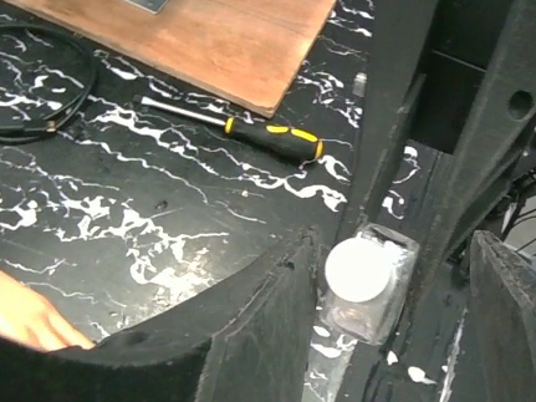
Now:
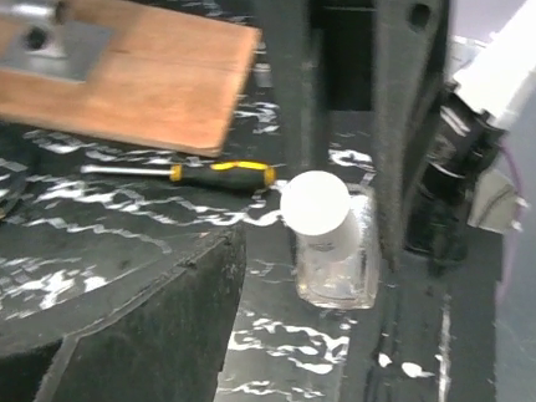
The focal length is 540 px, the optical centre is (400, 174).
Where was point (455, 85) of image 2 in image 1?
hidden
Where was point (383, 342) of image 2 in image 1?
[394, 340]
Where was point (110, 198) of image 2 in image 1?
[159, 135]
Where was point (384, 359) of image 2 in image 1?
[392, 357]
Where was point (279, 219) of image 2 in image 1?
[317, 194]
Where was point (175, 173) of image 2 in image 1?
[228, 125]
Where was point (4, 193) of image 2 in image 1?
[61, 106]
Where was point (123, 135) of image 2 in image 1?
[185, 74]
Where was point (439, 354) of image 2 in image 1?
[446, 365]
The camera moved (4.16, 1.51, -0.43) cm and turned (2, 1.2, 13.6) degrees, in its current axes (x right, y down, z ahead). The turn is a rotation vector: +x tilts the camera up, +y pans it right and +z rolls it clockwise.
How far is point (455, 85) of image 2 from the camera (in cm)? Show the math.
In image 1: hidden, so can't triangulate
Depth by eye: about 54.4 cm
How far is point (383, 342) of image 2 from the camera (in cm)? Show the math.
In image 1: (394, 340)
Lens distortion: small
Corrected for the turn = (394, 340) rotated by (-2, -1.2, -13.6) degrees = (425, 359)
Shift in x = 425 - 383 = 42 px
Pixels from centre = 425 - 400 = 25 px
Depth = (focal length * move right - pixels from centre * move ahead) / shift = (540 * 4.16 - 25 * (-0.43)) / 42 = (2246.4 - (-10.75)) / 42 = 2257.15 / 42 = 53.7 cm
